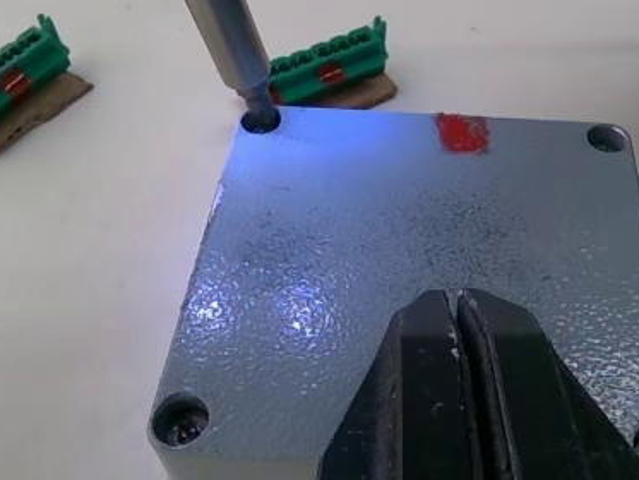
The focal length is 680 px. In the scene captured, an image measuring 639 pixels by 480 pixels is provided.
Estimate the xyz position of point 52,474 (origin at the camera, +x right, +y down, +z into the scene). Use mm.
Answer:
(-53, 46, 138)

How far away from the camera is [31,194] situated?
0.631 ft

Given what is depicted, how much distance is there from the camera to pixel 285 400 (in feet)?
0.31

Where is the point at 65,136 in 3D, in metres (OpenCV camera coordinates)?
(-0.073, -0.030, 0.206)

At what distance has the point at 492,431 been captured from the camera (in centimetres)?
6.6

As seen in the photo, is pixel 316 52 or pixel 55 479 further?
pixel 316 52

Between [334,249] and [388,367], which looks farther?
[334,249]

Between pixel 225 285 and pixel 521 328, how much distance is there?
0.05 metres

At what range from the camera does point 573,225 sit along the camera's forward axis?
0.11m

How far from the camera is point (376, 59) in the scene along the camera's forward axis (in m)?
0.20

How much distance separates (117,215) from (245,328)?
9.3 cm

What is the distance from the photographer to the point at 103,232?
181mm

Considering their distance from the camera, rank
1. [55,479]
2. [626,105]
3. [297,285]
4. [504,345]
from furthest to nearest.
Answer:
[626,105] → [55,479] → [297,285] → [504,345]

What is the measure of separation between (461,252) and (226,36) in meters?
0.08

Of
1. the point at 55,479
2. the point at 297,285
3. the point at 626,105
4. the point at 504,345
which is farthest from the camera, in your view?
the point at 626,105

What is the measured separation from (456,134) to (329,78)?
78mm

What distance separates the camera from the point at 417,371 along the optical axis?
3.13 inches

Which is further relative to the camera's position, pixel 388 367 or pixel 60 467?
pixel 60 467

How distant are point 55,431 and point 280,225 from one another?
2.72 inches

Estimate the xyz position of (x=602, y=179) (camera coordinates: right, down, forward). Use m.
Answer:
(0.052, -0.011, 0.120)

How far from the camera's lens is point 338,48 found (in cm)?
19.9

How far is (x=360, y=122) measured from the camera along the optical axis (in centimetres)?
13.1

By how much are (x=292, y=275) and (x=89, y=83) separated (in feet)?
0.46
